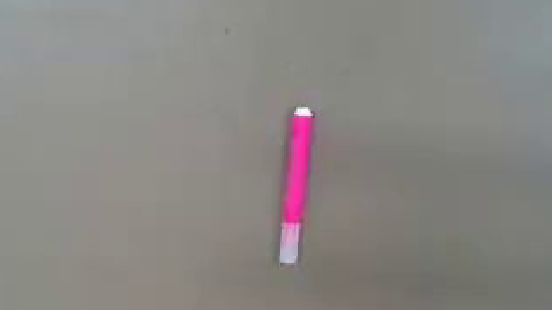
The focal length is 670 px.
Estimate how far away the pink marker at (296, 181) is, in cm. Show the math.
Actual size ≈ 13.3 cm
Opposite edges: (289, 264), (304, 107)
Size in pixels = √((304 − 289)² + (264 − 107)²) = 158 px
Distance = focal length × actual size / size in pixels = 670 × 13.3 / 158 = 56.4 cm
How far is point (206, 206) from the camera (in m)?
0.583
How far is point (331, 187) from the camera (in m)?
0.575
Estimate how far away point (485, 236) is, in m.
0.583
